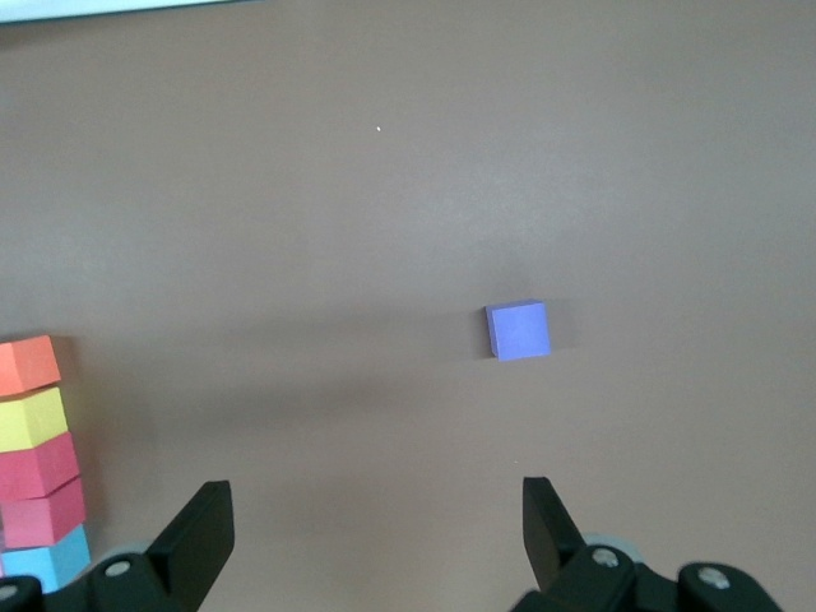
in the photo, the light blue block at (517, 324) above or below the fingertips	Above
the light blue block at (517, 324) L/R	Right
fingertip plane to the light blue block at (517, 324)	39.9 centimeters
